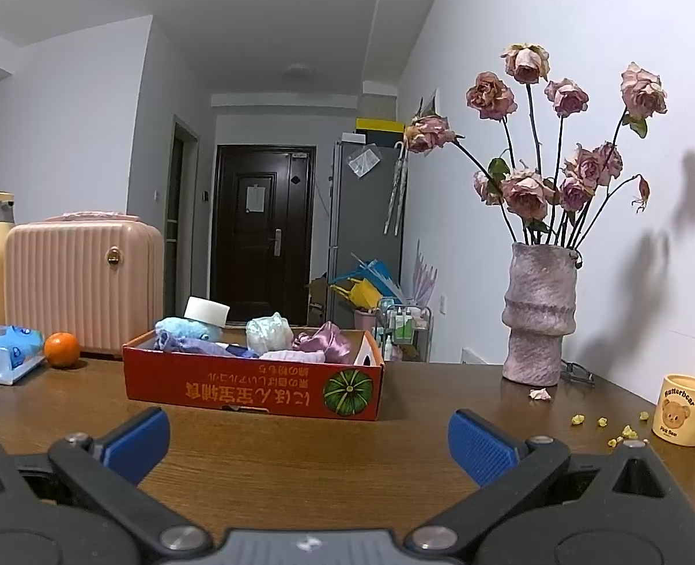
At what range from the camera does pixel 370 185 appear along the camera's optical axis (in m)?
3.295

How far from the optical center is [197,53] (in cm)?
341.4

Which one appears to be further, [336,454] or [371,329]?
[371,329]

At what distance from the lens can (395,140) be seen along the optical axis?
3337 mm

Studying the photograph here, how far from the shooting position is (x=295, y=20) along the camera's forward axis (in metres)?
2.903

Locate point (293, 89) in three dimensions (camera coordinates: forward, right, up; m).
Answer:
(4.435, -0.563, 2.169)

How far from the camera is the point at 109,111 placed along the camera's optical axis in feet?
8.646

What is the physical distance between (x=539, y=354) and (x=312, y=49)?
141.56 inches

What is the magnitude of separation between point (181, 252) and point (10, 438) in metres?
4.096

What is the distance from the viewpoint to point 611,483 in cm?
6.5

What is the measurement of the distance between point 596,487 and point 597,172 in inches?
25.33

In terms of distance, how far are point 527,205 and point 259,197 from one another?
473.6 centimetres

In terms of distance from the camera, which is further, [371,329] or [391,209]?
[391,209]

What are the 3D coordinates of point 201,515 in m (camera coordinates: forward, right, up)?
(0.284, -0.111, -0.180)

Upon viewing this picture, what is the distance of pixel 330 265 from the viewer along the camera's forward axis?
3.373 meters

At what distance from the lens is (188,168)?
4.209m

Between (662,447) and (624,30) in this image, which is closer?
(662,447)
